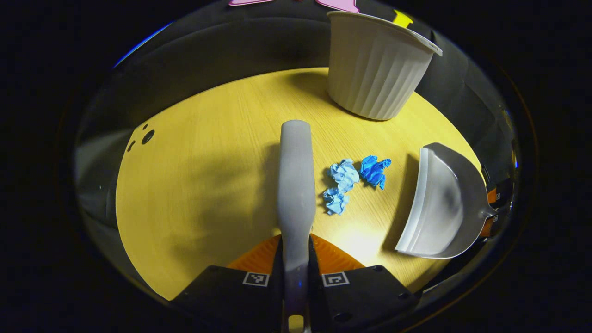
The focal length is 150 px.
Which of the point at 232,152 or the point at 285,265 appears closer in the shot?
the point at 285,265

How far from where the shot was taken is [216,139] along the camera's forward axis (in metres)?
0.224

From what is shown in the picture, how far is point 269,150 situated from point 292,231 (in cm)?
14.2

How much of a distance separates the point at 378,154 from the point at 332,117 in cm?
11.3

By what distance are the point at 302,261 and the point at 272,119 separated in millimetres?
243

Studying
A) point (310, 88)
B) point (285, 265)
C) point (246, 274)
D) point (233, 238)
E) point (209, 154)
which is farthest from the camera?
point (310, 88)

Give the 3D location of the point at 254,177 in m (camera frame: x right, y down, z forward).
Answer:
(-0.056, 0.011, 0.193)

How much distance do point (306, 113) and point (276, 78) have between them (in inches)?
7.51

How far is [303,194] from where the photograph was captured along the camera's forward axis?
12.7 cm

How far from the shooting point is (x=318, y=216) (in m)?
0.170

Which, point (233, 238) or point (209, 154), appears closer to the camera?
point (233, 238)

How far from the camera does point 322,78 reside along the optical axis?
0.334 m

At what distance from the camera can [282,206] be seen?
0.124 metres

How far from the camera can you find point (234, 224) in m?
0.163

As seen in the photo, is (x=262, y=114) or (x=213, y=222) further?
(x=262, y=114)

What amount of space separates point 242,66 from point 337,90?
0.271 meters

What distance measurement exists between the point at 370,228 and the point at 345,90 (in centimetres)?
25.7

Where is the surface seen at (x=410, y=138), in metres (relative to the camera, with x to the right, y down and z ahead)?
(0.244, -0.076, 0.236)

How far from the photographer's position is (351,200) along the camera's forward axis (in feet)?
0.590

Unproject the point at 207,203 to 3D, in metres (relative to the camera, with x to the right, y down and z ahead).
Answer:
(-0.120, 0.051, 0.173)

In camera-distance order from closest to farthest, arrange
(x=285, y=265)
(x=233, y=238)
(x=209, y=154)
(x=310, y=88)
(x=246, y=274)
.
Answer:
(x=246, y=274)
(x=285, y=265)
(x=233, y=238)
(x=209, y=154)
(x=310, y=88)

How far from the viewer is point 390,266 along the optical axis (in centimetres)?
13.1

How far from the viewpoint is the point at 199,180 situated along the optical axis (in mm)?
188
